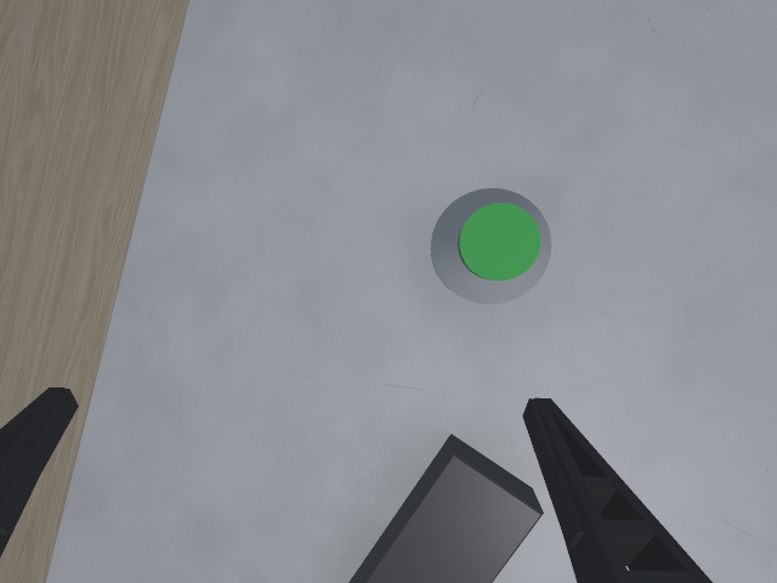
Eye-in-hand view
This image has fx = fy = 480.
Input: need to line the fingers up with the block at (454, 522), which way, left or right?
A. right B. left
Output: A
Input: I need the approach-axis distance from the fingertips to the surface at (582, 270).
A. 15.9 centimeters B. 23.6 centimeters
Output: A
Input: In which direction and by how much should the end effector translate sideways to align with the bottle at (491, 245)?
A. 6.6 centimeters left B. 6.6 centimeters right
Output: B
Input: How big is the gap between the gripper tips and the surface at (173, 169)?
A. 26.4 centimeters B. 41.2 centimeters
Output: A
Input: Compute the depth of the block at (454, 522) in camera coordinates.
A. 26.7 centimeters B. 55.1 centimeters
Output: A
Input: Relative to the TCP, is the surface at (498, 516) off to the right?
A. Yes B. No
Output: A
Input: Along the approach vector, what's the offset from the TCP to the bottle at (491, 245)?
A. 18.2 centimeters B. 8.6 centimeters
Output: B
